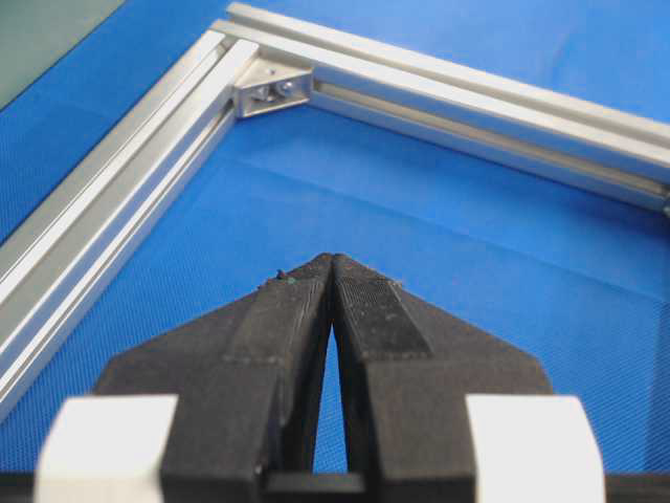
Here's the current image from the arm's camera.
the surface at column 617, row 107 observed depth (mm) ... 341
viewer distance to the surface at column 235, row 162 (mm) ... 299
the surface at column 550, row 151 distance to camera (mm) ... 296
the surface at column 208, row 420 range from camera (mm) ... 66
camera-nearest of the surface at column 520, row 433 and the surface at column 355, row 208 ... surface at column 520, row 433
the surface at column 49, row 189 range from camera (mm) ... 283
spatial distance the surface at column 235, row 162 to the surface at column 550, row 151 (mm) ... 140
